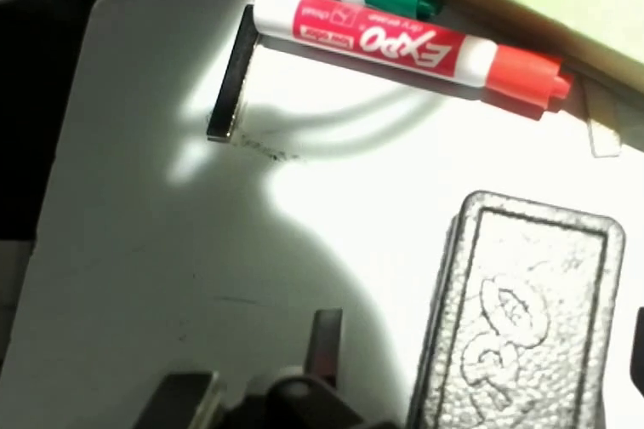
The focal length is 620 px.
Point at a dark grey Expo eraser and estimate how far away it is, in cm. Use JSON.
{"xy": [529, 332], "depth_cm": 20.5}
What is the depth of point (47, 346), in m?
0.23
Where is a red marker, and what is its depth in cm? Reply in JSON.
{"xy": [393, 37], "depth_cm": 21.8}
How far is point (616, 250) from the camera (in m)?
0.20
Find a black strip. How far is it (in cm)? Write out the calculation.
Pixel: (232, 76)
Edges: (216, 141), (253, 7)
Apparent size = √((253 - 216)² + (141 - 7)²) = 139 px
Real size ≈ 5.3 cm
Distance from the camera = focal length × real size / apparent size = 620 × 5.3 / 139 = 23.6 cm
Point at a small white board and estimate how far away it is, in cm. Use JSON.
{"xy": [137, 264], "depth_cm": 23.3}
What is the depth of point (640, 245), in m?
0.21
